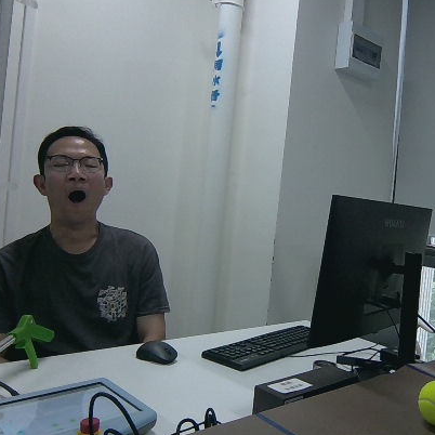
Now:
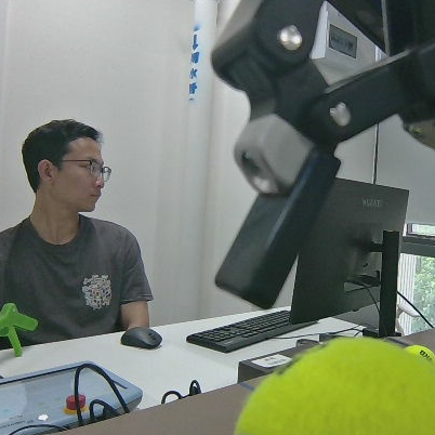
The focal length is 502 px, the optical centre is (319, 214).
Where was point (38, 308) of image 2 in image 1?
[54, 319]
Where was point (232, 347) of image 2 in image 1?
[248, 365]
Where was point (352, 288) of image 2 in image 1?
[371, 310]
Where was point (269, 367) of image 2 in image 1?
[286, 393]
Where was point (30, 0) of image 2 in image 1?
[57, 7]
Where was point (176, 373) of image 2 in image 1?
[192, 394]
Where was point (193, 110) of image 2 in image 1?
[214, 118]
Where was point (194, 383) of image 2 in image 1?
[209, 411]
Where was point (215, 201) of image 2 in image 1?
[234, 210]
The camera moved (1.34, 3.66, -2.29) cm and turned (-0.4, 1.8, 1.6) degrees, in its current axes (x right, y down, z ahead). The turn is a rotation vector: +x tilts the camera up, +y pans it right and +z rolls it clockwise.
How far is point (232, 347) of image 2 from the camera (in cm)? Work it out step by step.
In image 1: (248, 365)
Lens distortion: small
Corrected for the turn = (248, 365) rotated by (0.4, -1.8, -1.6) degrees = (236, 364)
Parallax in y = 364 - 347 = 17 px
Pixels from centre = 364 - 214 = 150 px
Depth = (focal length · move down - pixels from centre · move ahead) / parallax = (502 · 3.66 - 150 · (-2.29)) / 17 = (1837.32 - (-343.5)) / 17 = 2180.82 / 17 = 128.3 cm
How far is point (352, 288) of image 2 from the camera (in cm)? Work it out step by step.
In image 1: (371, 310)
Lens distortion: small
Corrected for the turn = (371, 310) rotated by (0.4, -1.8, -1.6) degrees = (358, 305)
Parallax in y = 305 - 288 = 17 px
Pixels from centre = 305 - 214 = 91 px
Depth = (focal length · move down - pixels from centre · move ahead) / parallax = (502 · 3.66 - 91 · (-2.29)) / 17 = (1837.32 - (-208.39)) / 17 = 2045.71 / 17 = 120.3 cm
